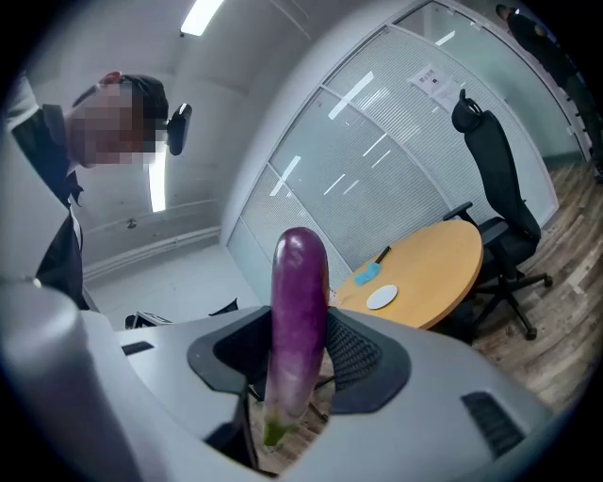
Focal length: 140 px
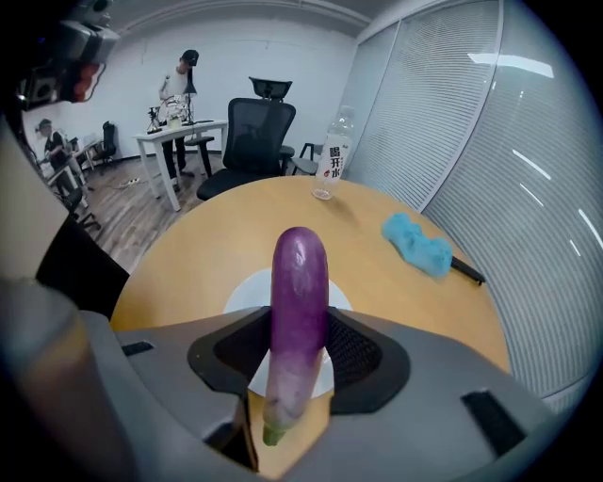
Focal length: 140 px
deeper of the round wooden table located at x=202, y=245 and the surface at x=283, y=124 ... surface at x=283, y=124
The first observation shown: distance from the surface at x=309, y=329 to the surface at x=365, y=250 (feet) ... 4.5
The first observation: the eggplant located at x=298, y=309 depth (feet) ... 0.3
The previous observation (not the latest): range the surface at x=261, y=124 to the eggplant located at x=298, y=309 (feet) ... 7.4
